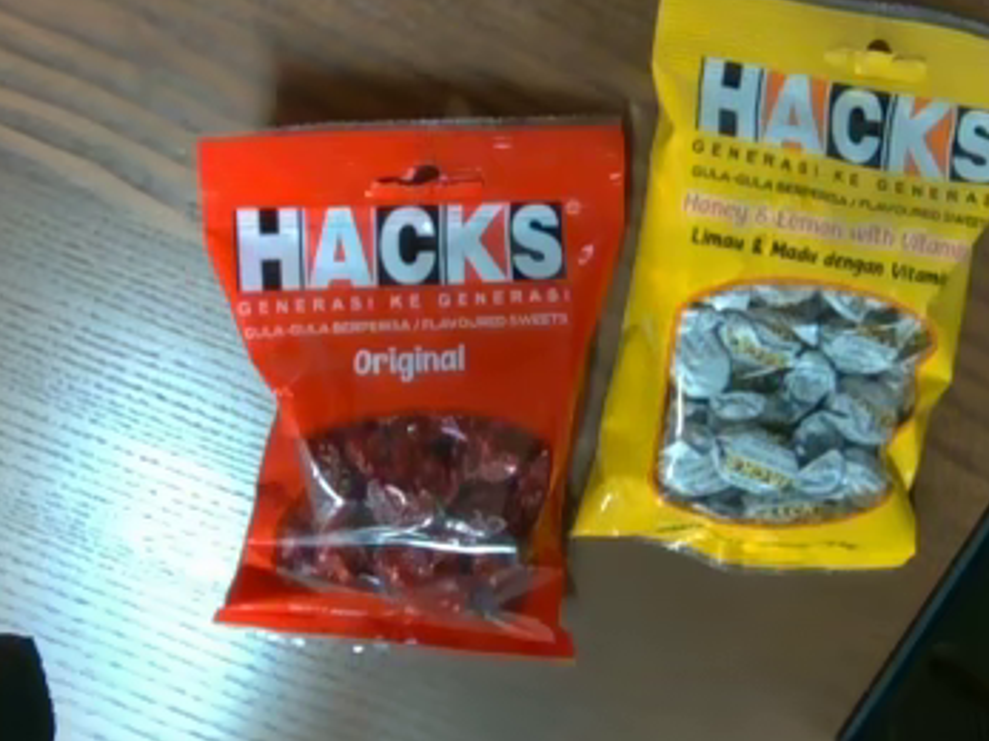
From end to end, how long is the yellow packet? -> 0.167 m.
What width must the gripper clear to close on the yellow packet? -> 0.096 m.
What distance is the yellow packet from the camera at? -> 0.253 m.
